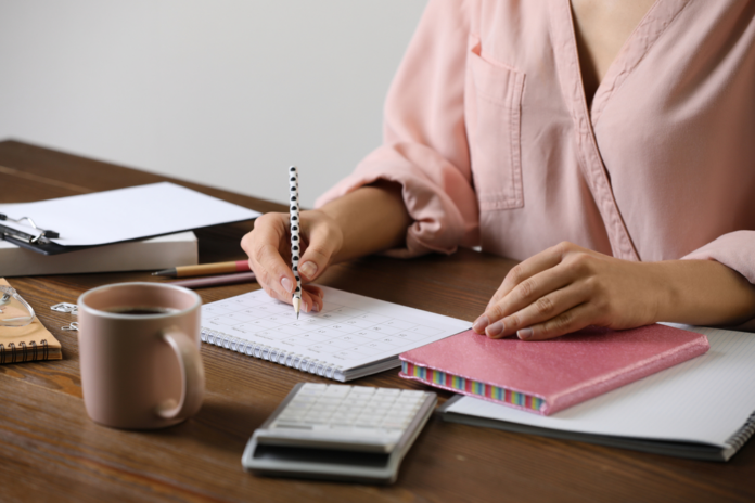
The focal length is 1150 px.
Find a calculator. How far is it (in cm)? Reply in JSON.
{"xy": [338, 433], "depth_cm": 69.9}
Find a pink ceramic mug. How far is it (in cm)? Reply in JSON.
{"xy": [140, 355], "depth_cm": 71.1}
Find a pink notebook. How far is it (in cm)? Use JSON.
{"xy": [549, 363], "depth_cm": 79.9}
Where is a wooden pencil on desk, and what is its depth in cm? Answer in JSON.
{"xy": [204, 269], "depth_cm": 103.3}
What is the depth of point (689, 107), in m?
1.01
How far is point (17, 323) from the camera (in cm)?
86.3
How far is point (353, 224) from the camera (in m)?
1.08
